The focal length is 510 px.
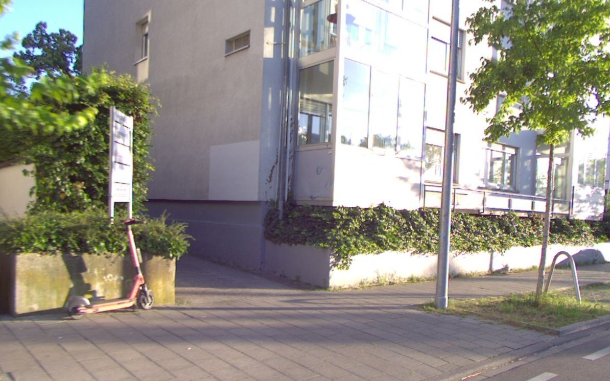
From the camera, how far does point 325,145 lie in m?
10.5

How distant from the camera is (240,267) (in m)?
10.7

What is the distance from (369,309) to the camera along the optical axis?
7.44 m

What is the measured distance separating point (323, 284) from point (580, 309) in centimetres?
424

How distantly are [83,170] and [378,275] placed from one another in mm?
5781

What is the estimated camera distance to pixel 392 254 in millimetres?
10425

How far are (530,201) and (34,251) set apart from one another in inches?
552

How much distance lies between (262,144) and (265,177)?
0.66m

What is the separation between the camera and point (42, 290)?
5.98 metres

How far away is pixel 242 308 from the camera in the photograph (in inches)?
278

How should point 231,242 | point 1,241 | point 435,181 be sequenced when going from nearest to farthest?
point 1,241
point 231,242
point 435,181

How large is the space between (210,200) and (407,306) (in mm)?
6201

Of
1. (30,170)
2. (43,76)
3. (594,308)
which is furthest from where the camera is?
(594,308)

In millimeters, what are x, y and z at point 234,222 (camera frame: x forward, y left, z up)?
(11454, 1596, -711)

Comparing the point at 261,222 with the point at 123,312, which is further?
the point at 261,222

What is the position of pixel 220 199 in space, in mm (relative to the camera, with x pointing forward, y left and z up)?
(12016, 2000, -213)

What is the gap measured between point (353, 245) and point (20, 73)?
287 inches

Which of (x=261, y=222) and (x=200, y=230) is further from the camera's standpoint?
(x=200, y=230)

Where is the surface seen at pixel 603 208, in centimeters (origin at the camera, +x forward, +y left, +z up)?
(1939, -1115, -67)

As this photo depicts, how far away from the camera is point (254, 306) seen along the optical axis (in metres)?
7.12

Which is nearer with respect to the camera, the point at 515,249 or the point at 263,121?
the point at 263,121

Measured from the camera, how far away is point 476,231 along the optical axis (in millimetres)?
12995

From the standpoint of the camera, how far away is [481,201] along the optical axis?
1636 centimetres
